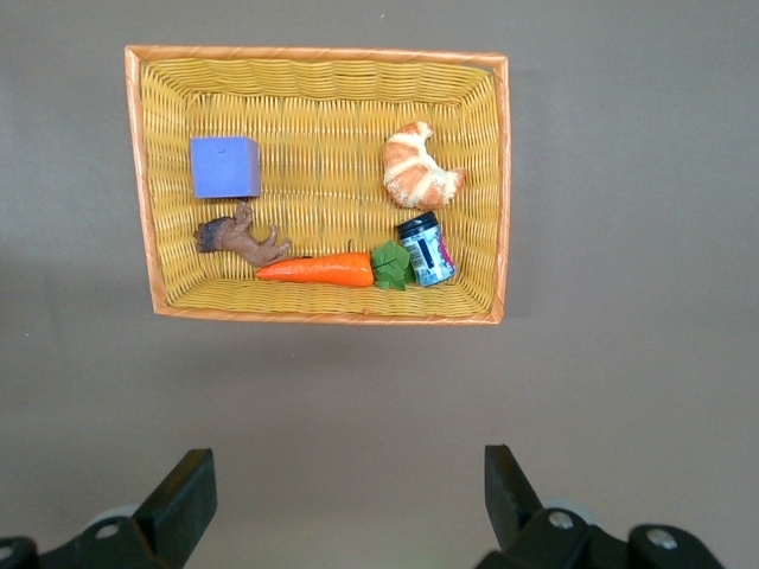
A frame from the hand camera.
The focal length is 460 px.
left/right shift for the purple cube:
left 6 in
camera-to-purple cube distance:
19 in
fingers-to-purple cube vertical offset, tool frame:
up 6 in
